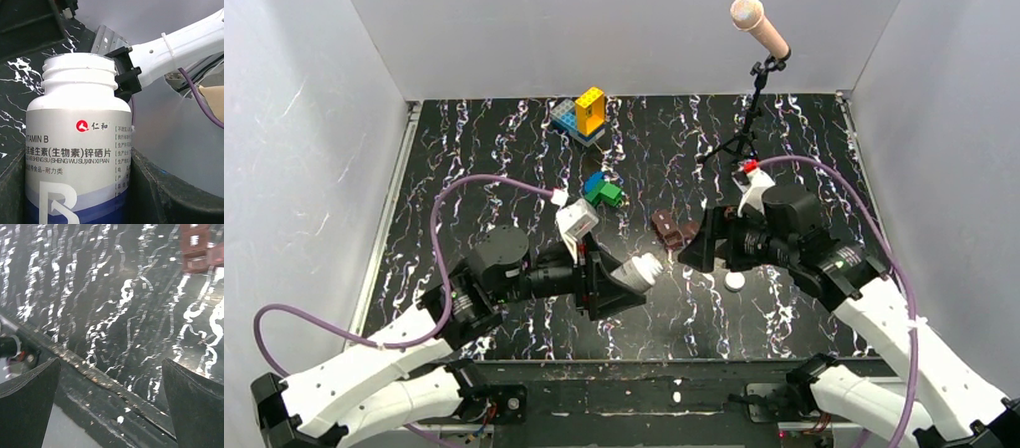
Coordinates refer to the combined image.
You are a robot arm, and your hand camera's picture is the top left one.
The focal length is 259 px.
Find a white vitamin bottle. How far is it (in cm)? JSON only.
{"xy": [76, 163], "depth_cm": 10.1}
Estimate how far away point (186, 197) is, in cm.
7.7
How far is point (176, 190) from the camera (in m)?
0.08
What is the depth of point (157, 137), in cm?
62.9
